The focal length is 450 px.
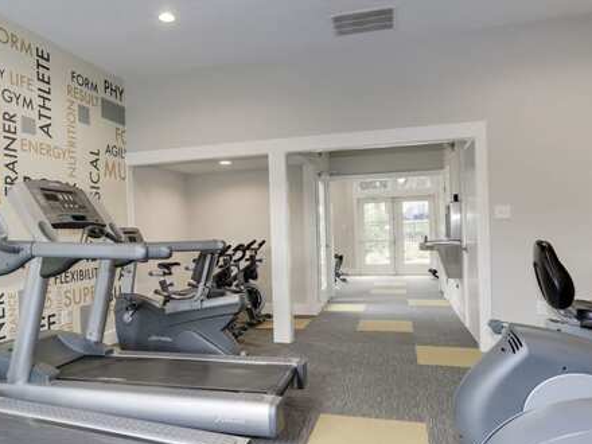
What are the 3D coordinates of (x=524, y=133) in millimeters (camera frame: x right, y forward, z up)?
(1922, 4100, 745)

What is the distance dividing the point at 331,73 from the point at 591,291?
2.94 m

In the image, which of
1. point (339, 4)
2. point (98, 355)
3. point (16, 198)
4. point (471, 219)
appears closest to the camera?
point (16, 198)

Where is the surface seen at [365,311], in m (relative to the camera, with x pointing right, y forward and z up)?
(0.92, 6.26, -1.22)

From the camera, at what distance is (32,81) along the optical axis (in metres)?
3.69

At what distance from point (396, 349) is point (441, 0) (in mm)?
2927

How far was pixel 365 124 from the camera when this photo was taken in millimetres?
4398

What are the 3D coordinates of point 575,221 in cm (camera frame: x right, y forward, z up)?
(229, 400, 0)

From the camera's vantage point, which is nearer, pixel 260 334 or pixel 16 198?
pixel 16 198

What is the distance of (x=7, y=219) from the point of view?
3.42 m

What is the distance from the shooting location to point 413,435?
96.5 inches

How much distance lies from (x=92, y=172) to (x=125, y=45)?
4.11 feet

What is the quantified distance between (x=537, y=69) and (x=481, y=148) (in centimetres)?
78

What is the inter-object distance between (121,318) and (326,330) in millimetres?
2363

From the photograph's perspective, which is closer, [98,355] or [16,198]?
[16,198]

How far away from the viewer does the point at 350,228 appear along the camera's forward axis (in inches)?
451

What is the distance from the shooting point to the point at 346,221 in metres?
11.5

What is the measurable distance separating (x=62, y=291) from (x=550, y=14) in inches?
188

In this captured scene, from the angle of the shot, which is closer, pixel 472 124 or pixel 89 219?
pixel 89 219

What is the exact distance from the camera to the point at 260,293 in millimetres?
5494

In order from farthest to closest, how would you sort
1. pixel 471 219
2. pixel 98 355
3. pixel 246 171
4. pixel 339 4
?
pixel 246 171 → pixel 471 219 → pixel 339 4 → pixel 98 355

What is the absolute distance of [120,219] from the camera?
477cm

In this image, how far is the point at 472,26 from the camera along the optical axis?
4.13m
